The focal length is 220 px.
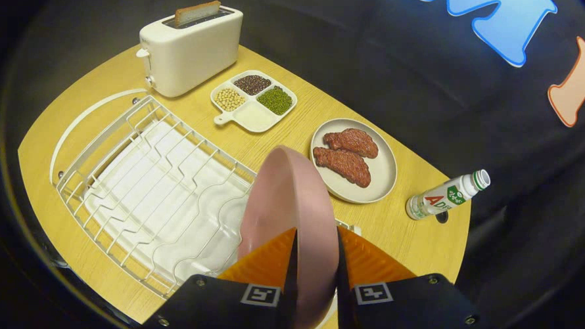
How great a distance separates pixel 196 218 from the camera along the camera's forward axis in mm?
297

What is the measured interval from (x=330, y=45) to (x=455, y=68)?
31.1 cm

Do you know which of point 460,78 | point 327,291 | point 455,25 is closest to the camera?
point 327,291

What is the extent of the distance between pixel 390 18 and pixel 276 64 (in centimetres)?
35.3

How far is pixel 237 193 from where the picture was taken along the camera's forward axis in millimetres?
338

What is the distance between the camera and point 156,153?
1.078 ft

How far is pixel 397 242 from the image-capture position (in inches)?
14.02

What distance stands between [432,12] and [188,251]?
0.66m

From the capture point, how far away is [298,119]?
465mm

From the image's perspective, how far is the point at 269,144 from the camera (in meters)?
0.41

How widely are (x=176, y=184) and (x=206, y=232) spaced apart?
97mm

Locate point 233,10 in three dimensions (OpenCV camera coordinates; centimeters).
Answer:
(-15.3, -39.6, 36.0)

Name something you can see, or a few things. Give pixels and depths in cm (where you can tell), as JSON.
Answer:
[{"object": "small bottle", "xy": [447, 194], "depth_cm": 30.4}, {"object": "pink plate", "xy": [286, 203]}, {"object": "white toaster", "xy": [190, 52], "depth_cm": 32.0}, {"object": "white wire dish rack", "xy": [154, 189]}, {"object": "wooden table", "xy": [411, 236], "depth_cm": 37.0}]

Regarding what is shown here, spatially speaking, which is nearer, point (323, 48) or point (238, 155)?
point (238, 155)

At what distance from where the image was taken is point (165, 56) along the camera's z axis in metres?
0.28

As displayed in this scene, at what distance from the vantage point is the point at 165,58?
28.8 cm

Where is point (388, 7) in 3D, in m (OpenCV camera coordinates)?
(0.194, -0.382, 0.304)

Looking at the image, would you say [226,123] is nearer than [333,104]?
Yes
